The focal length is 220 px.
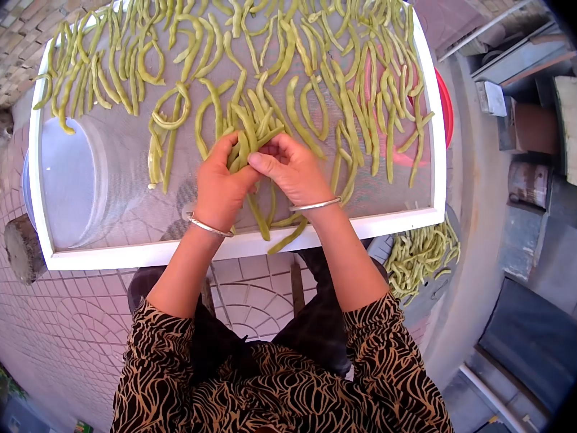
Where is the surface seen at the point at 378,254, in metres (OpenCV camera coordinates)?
(0.256, 0.107, 0.589)

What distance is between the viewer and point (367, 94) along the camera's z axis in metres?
0.35

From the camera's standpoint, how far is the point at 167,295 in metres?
0.23

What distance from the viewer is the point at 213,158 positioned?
23.9cm

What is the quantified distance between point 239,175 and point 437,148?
0.43 metres

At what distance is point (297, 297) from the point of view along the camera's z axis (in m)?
0.69

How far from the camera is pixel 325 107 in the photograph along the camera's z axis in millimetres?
352

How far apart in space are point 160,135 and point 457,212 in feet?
4.55

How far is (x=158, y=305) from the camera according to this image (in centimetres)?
22.0

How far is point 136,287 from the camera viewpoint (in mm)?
272

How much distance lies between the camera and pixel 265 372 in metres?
0.30

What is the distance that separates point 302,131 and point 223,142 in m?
0.16

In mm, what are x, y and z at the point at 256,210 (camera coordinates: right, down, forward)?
(-51, -9, 350)

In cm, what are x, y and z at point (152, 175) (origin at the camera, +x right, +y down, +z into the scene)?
(-21.8, -6.7, 30.8)

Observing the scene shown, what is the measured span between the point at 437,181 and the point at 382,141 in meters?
0.17

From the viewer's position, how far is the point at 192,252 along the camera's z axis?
0.23m

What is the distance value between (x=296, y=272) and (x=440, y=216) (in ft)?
1.70
